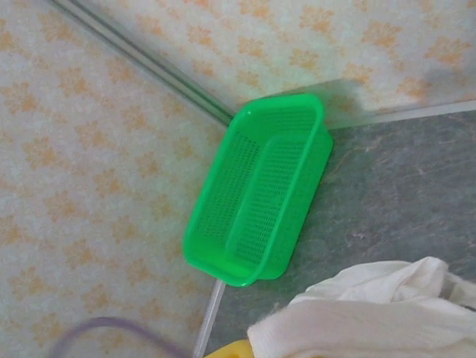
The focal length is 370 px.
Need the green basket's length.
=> 0.370 m
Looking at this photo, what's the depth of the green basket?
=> 0.818 m
